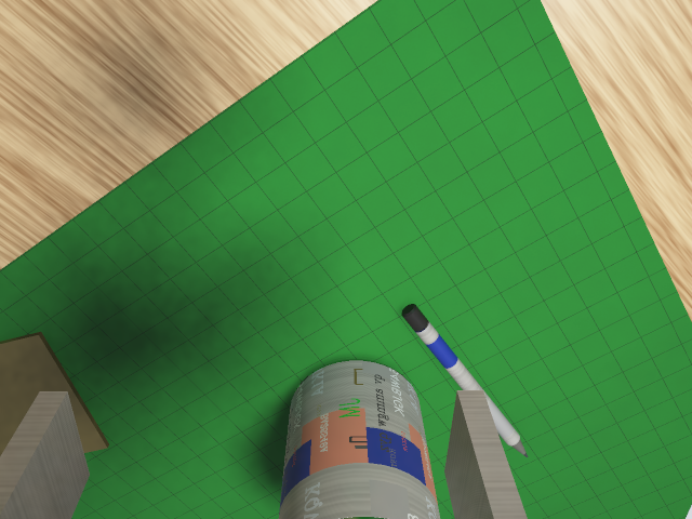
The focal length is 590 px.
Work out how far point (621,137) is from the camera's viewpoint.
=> 27.3 centimetres.
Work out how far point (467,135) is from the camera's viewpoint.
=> 27.0 centimetres.
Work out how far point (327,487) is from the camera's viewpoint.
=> 24.9 centimetres.
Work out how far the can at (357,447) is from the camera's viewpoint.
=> 26.5 centimetres.
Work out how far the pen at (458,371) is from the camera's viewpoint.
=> 32.1 centimetres.
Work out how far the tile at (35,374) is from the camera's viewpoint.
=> 32.5 centimetres.
